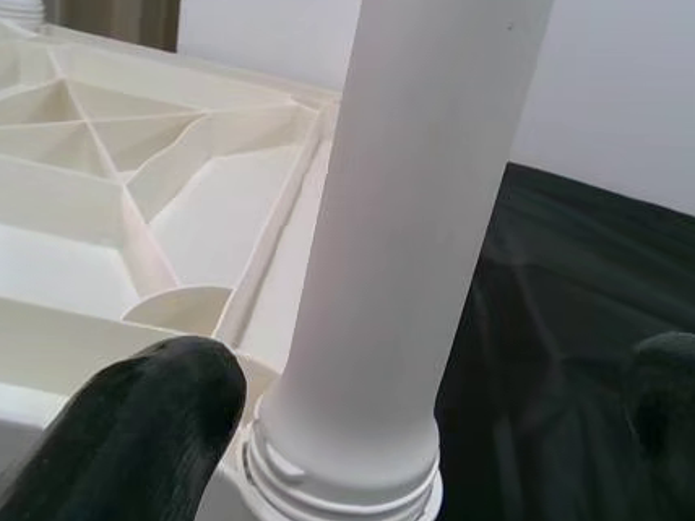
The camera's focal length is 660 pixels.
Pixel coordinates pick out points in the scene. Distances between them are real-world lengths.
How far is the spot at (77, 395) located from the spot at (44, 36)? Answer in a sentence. In the real scene, the spot at (77, 395) and the spot at (44, 36) are separated by 53.0 centimeters, point to point.
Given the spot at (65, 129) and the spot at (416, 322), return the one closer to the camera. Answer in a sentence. The spot at (65, 129) and the spot at (416, 322) differ in depth, and the closer of them is the spot at (416, 322).
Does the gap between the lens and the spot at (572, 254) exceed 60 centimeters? Nope
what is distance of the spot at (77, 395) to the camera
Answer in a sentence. The range from the camera to the spot at (77, 395) is 7.7 centimeters.
